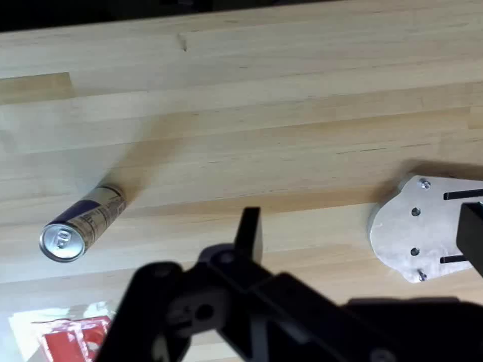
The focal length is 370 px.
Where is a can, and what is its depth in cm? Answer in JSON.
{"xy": [83, 221], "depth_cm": 43.8}
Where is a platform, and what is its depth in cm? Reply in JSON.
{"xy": [449, 226], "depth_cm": 57.5}
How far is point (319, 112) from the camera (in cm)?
52.7
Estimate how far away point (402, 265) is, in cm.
59.4
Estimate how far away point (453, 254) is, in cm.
59.4
